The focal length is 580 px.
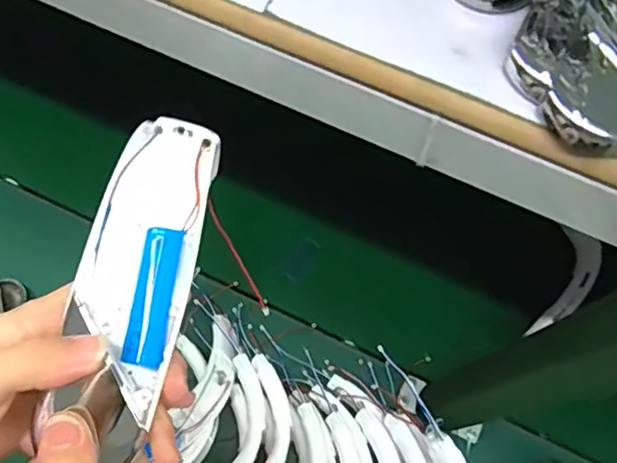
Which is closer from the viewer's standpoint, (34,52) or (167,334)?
(167,334)

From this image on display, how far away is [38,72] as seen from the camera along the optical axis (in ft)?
2.759

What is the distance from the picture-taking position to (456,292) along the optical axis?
731mm

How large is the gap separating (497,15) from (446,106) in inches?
2.31

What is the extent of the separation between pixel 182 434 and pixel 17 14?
615 millimetres

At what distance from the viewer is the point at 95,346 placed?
9.02 inches

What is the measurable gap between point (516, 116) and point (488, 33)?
4.9 cm

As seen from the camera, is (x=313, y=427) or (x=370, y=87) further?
(x=313, y=427)

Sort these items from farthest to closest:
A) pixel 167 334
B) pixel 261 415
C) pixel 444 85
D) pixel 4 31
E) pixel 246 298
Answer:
pixel 4 31, pixel 246 298, pixel 261 415, pixel 444 85, pixel 167 334

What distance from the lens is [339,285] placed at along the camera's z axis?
0.734 meters

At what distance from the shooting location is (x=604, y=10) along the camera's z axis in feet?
1.015

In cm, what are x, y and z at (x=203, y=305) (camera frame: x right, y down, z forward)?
(-12.7, 8.9, 67.7)

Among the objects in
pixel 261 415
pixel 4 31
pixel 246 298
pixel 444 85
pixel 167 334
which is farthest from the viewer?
pixel 4 31

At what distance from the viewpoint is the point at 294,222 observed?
2.463 ft

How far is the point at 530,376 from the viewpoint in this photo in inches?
16.44

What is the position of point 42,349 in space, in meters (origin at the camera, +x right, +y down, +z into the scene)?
(-0.111, 0.049, 0.226)

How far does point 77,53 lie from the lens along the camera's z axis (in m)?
0.841

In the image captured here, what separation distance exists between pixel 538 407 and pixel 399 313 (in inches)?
11.29

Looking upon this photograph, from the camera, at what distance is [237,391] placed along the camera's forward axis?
627 mm

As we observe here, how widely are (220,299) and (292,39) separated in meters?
0.453

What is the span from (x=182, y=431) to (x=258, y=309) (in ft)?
0.591

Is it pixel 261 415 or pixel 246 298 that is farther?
pixel 246 298

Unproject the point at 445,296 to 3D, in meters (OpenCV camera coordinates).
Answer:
(0.168, 0.083, 0.733)
